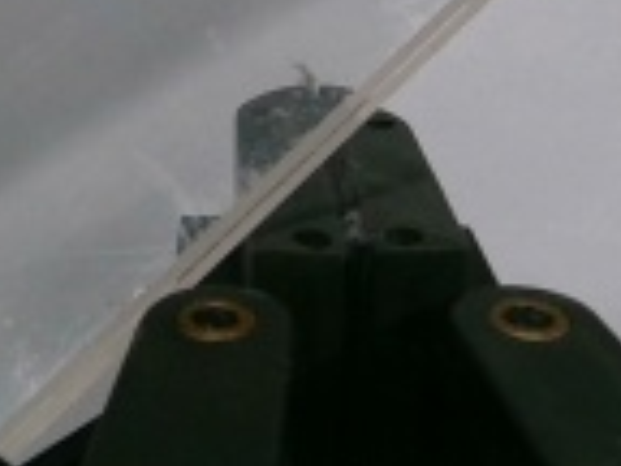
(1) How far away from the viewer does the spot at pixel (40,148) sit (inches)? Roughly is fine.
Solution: 5 in.
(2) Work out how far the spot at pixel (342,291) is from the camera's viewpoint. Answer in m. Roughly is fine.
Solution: 0.08 m.
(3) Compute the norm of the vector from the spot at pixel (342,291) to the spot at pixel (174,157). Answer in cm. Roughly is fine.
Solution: 6 cm.
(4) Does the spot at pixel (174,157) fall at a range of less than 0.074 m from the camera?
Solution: No.
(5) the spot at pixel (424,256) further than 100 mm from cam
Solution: No.
